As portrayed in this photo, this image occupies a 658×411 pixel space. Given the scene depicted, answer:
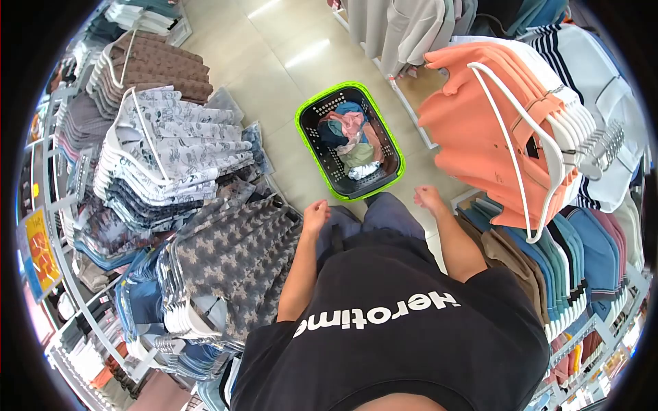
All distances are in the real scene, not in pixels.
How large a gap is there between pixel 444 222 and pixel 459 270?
163mm

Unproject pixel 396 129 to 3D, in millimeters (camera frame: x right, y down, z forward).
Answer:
(403, -629, 1346)

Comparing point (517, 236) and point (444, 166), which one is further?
point (444, 166)

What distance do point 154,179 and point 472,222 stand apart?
4.021 ft

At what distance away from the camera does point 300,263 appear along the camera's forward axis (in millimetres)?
506

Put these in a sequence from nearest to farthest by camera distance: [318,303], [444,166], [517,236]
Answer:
[318,303] < [517,236] < [444,166]

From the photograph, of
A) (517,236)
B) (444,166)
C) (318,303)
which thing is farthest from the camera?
(444,166)

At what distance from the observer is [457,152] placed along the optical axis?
0.680 m

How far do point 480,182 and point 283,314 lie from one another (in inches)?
28.24

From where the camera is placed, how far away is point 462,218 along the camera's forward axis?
93.3 cm

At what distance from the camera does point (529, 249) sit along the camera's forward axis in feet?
1.340

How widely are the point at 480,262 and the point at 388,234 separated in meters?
0.243

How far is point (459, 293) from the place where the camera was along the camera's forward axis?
262 millimetres

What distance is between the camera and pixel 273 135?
54.48 inches

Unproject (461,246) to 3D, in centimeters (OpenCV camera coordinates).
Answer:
(28.7, 6.4, 42.9)

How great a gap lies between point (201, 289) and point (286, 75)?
1.451 metres

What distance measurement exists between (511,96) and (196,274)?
809 millimetres

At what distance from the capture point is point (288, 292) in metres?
0.451

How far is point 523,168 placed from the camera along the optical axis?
0.310 m

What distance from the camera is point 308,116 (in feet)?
3.047

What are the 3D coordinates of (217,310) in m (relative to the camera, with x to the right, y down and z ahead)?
(-0.337, 0.252, 0.471)
